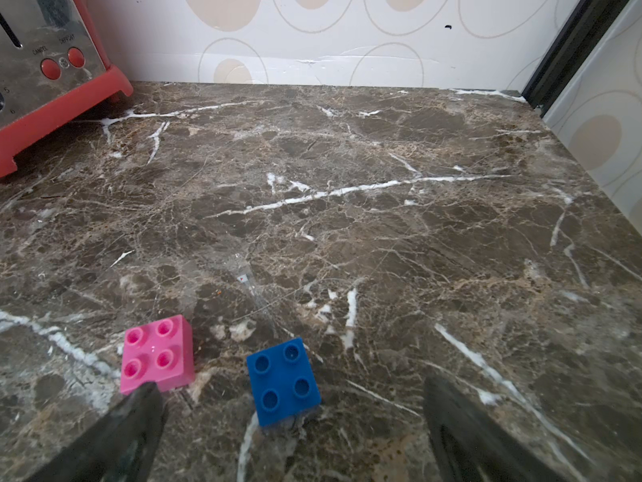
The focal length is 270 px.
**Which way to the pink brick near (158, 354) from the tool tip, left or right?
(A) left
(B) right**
A

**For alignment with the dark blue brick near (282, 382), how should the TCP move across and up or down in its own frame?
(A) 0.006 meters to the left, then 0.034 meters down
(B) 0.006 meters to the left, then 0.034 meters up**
A

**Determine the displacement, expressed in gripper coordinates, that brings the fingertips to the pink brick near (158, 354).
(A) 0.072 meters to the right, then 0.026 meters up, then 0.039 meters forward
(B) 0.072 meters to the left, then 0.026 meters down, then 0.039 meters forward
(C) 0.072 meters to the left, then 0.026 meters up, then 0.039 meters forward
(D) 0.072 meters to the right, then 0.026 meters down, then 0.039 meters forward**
B

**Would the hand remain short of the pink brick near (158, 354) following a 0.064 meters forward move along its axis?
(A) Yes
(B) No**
B

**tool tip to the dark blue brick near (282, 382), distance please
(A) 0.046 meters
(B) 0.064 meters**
A

